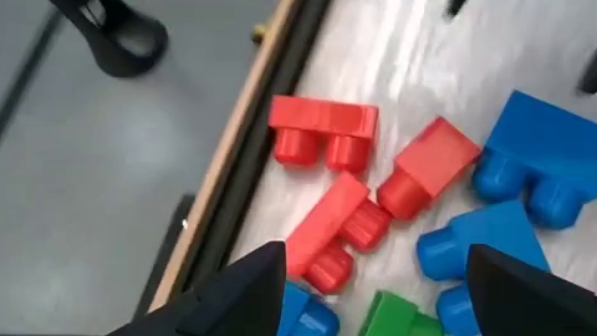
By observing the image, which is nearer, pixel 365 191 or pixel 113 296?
pixel 365 191

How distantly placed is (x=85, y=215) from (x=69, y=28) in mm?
705

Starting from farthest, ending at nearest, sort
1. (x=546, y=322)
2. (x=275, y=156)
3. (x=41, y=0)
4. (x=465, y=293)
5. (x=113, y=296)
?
1. (x=41, y=0)
2. (x=113, y=296)
3. (x=275, y=156)
4. (x=465, y=293)
5. (x=546, y=322)

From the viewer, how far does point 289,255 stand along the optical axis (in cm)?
21.7

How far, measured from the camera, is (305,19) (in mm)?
283

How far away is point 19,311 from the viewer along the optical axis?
3.987ft

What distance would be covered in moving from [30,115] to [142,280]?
28.58 inches

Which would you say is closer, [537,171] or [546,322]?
[546,322]

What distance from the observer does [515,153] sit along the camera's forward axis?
0.697 ft

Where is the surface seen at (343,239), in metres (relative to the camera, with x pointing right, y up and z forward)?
(0.026, -0.041, 0.227)

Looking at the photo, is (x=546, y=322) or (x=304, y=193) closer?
(x=546, y=322)

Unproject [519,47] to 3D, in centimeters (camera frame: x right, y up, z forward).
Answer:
(14.6, 8.0, 26.0)

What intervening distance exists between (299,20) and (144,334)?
0.845ft

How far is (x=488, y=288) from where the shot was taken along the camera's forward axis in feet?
0.281

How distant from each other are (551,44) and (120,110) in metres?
1.329

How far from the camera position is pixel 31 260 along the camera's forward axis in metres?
1.259

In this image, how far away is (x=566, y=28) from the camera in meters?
0.258

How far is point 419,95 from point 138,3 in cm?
146.5

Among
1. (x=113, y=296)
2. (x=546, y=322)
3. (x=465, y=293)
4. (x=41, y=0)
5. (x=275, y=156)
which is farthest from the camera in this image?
(x=41, y=0)

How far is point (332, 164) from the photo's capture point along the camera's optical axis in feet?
0.779

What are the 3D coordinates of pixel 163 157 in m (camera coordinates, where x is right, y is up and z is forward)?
(-0.410, 0.030, 1.268)

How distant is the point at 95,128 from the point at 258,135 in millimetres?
1264

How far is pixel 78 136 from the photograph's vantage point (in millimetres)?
1359
